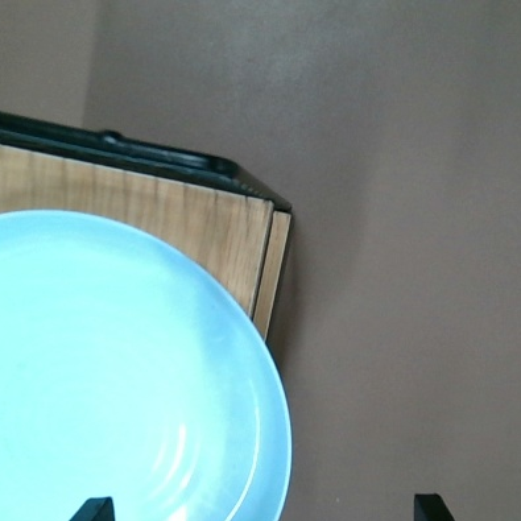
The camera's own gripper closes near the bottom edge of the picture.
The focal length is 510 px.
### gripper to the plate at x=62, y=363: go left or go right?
Left.

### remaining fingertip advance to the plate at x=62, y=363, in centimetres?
Roughly 5.3cm ahead of the tips.

